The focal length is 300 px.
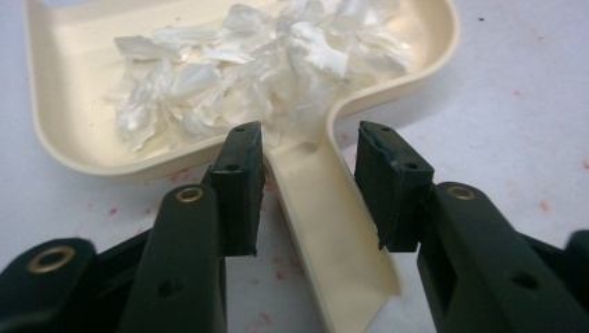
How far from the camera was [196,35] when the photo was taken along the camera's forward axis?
13.1cm

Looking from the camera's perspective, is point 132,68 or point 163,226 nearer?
point 163,226

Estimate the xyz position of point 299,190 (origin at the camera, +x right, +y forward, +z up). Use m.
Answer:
(0.002, 0.124, -0.010)

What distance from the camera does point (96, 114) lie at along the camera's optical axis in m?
0.132

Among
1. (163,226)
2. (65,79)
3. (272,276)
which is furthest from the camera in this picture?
(65,79)

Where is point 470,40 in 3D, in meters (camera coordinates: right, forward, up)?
(0.088, 0.151, 0.064)

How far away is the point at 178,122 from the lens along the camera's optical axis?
11.6cm

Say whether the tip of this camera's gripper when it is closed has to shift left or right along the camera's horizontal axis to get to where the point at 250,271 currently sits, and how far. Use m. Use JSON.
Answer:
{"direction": "left", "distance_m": 0.021}

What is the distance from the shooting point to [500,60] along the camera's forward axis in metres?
0.147

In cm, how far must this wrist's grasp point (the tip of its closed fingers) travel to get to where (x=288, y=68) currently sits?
3.2

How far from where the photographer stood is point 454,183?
77 millimetres

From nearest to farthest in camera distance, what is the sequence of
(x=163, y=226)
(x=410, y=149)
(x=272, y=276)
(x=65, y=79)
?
(x=163, y=226) < (x=410, y=149) < (x=272, y=276) < (x=65, y=79)

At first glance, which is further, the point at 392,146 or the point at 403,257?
the point at 403,257

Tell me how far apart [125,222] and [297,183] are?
7.0 centimetres

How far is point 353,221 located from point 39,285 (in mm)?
96

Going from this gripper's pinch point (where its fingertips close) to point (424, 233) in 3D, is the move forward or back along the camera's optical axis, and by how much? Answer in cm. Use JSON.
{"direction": "back", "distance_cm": 3.0}

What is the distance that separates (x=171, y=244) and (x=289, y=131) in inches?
2.95

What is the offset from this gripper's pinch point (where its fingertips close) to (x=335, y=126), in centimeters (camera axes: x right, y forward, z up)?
(1.3, 2.5, 1.3)

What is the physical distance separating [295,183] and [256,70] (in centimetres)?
4.7

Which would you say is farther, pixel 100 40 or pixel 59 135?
pixel 100 40

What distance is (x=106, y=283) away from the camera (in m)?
0.063

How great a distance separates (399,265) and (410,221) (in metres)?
0.045

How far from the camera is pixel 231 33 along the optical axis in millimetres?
127

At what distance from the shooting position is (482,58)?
14.7 cm

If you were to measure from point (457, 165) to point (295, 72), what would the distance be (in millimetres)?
80

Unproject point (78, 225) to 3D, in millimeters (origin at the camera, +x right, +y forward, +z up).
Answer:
(-86, 118, -23)

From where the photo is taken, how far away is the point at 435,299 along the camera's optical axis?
0.229 ft
